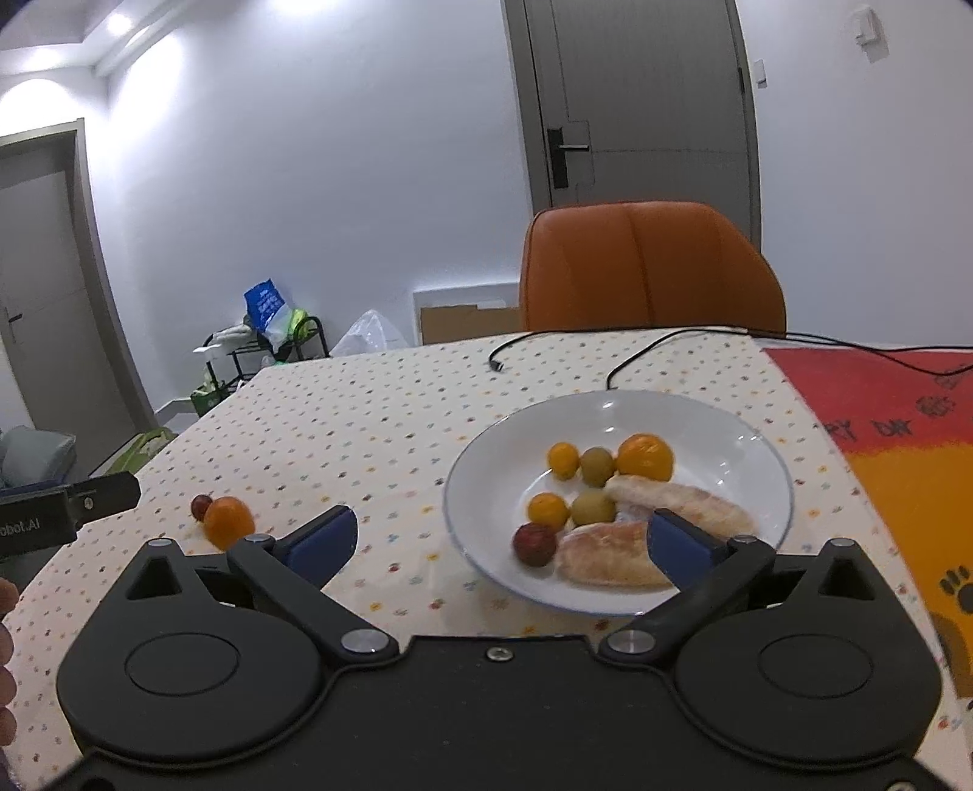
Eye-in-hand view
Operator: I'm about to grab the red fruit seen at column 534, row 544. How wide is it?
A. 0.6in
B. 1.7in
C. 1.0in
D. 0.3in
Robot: C
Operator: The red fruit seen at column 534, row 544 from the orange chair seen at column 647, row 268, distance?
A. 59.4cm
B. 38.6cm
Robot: A
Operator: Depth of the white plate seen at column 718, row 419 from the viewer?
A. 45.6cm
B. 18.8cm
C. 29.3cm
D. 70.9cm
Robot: C
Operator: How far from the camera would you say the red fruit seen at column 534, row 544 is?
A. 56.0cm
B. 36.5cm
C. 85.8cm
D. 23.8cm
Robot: D
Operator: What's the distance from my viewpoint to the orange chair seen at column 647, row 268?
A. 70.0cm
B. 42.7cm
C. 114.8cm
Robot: A
